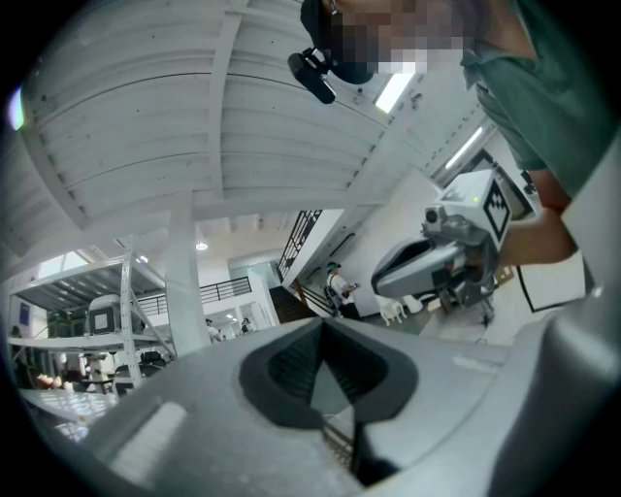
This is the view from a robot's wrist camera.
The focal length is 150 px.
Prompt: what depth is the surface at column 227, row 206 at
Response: about 57.2in

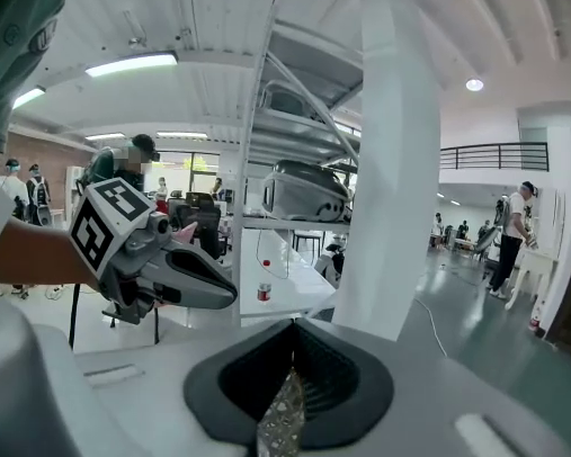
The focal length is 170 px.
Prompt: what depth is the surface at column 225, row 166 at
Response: about 187.1in

